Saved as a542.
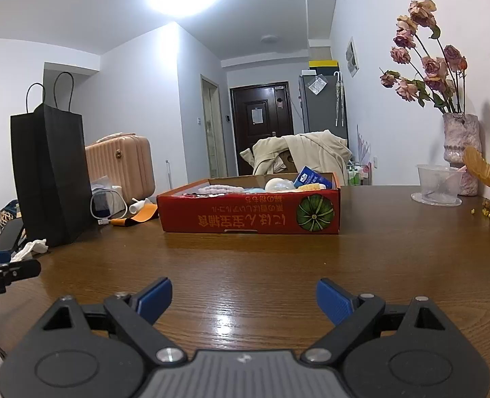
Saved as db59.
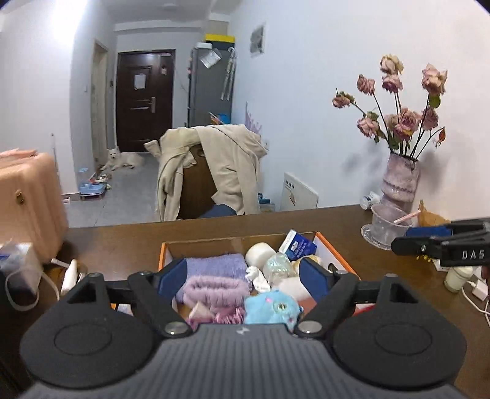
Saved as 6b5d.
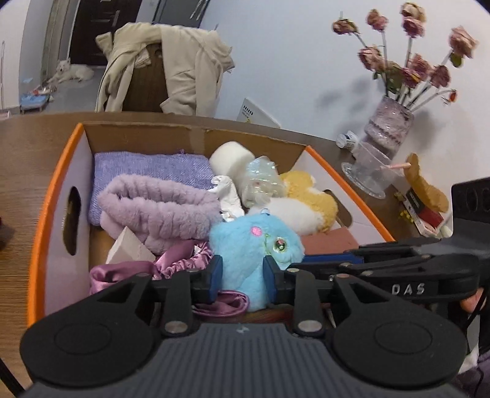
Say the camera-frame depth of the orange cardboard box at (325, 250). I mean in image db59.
45 cm.

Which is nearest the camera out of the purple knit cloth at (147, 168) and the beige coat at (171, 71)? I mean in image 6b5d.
The purple knit cloth.

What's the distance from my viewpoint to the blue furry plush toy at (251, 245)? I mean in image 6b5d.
18 cm.

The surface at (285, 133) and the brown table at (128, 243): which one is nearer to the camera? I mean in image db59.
The brown table at (128, 243).

